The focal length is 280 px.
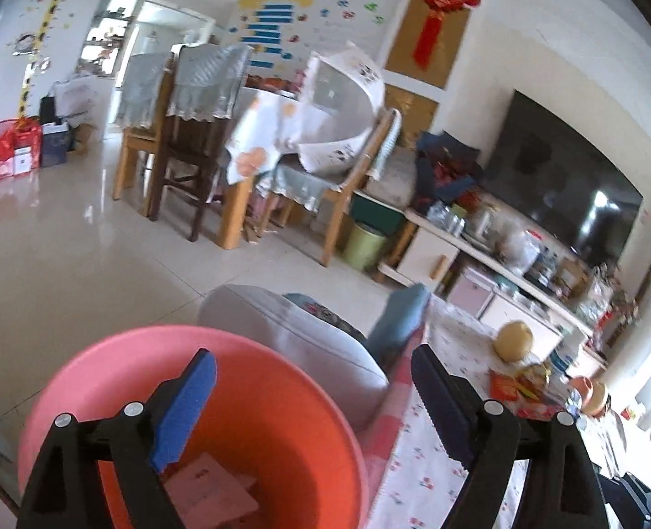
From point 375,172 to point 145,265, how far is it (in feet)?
3.952

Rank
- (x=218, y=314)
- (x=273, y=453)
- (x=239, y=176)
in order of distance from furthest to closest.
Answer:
(x=239, y=176) > (x=218, y=314) > (x=273, y=453)

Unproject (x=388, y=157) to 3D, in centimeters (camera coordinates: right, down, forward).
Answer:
(37.3, -62.4, 152.7)

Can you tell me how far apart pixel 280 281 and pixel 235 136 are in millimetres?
668

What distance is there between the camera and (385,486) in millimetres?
175

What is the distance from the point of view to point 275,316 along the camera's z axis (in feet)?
1.039

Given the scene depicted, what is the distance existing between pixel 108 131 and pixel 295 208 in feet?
8.529

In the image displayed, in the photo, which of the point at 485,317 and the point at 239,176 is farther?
the point at 485,317

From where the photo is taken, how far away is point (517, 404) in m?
0.326

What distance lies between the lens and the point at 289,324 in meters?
0.313

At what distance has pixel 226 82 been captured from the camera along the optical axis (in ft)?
2.848

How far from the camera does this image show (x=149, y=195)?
1.258m

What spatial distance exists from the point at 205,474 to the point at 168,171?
1.490 metres

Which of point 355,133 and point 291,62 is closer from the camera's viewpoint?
point 355,133

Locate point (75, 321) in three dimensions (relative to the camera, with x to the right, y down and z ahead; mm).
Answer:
(-818, 178, 629)

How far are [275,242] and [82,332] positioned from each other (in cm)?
114.0

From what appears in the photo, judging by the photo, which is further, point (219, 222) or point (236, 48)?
point (219, 222)

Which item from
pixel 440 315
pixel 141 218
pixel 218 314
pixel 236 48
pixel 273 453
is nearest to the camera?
pixel 273 453

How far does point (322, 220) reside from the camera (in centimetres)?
191.2

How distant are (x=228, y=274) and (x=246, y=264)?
13.4 cm

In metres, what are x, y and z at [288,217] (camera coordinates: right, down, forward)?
(-0.255, -0.325, 1.919)

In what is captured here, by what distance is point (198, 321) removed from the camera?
1.155 feet

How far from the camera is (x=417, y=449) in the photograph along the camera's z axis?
8.61 inches
